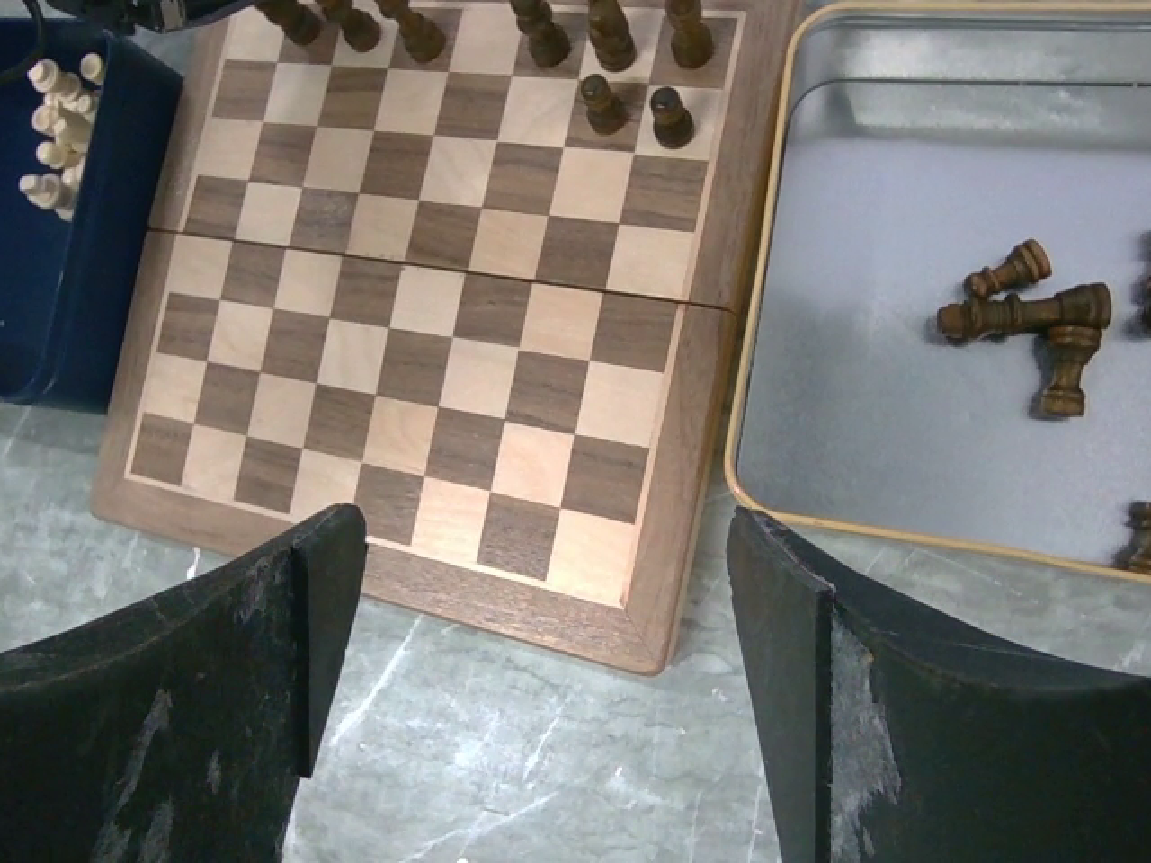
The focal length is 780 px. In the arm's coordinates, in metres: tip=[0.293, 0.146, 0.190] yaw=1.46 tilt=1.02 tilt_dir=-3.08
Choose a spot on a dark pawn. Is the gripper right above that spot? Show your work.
Dark pawn: pixel (675, 121)
Where the gripper would land: (673, 524)
Gap right in the image ≈ 0.007 m
Gap up in the image ≈ 0.153 m
Image right, in the arm's axes = (cos(yaw), sin(yaw)) = (cos(1.46), sin(1.46)) = (0.111, 0.994)
Image up, in the arm's axes = (-sin(yaw), cos(yaw)) = (-0.994, 0.111)
Move = gap right × image right + gap up × image up = 0.007 × (0.111, 0.994) + 0.153 × (-0.994, 0.111) = (-0.151, 0.024) m
New position = tip + move = (0.293, 0.146) + (-0.151, 0.024) = (0.142, 0.170) m
Distance to move = √((-0.151)² + 0.024²) = 0.153 m
Lined up (within 0.02 m)? 0.153 ≥ 0.02, so no
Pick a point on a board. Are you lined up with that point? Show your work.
Board: pixel (441, 283)
Where the gripper would land: (673, 524)
Gap right in the image ≈ -0.097 m
Gap up in the image ≈ 0.103 m
Image right, in the arm's axes = (cos(yaw), sin(yaw)) = (cos(1.46), sin(1.46)) = (0.111, 0.994)
Image up, in the arm's axes = (-sin(yaw), cos(yaw)) = (-0.994, 0.111)
Move = gap right × image right + gap up × image up = -0.097 × (0.111, 0.994) + 0.103 × (-0.994, 0.111) = (-0.113, -0.085) m
New position = tip + move = (0.293, 0.146) + (-0.113, -0.085) = (0.180, 0.061) m
Distance to move = √((-0.113)² + (-0.085)²) = 0.141 m
Lined up (within 0.02 m)? 0.141 ≥ 0.02, so no
